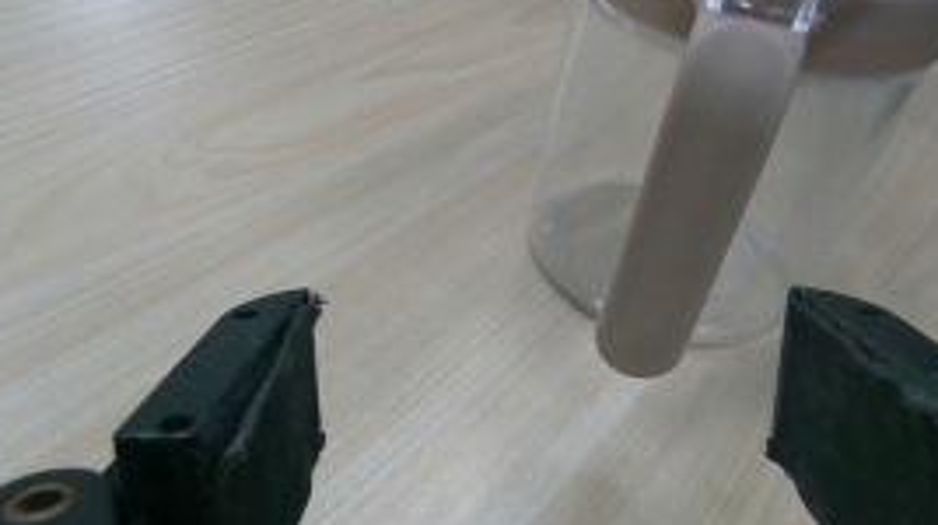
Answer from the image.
(1) Horizontally speaking, does the brown handle need to move left or right to be in the middle of the image?
Solution: left
(2) Is the brown handle wider than what fits between fingers that open to 3 cm? (yes/no)
Solution: no
